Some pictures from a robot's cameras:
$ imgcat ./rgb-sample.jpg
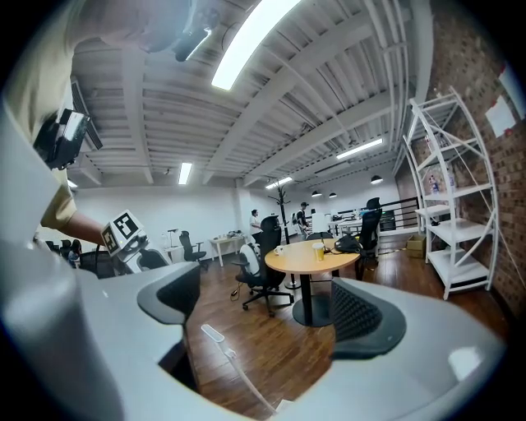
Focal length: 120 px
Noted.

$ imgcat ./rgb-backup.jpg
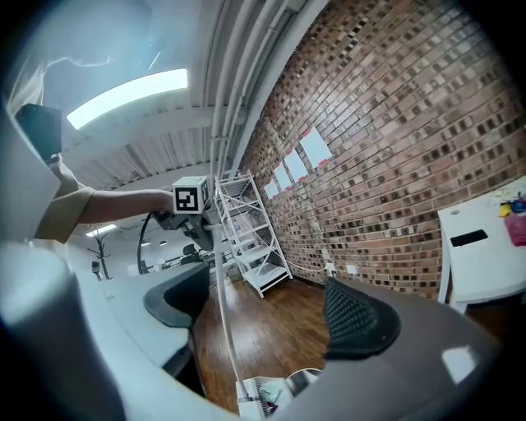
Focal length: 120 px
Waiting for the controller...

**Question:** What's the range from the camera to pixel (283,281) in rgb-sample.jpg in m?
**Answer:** around 1.99 meters

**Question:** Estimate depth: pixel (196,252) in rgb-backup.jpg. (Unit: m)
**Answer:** around 2.30 meters

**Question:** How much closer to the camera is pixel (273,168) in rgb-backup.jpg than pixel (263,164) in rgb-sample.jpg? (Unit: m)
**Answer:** 2.46 meters

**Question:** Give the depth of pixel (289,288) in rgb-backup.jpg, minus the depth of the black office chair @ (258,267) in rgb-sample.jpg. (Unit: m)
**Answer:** 0.29 meters

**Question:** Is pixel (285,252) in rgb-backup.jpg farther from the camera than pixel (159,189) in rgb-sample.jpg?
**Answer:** no

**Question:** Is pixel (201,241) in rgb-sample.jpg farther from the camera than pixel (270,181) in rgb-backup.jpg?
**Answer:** yes

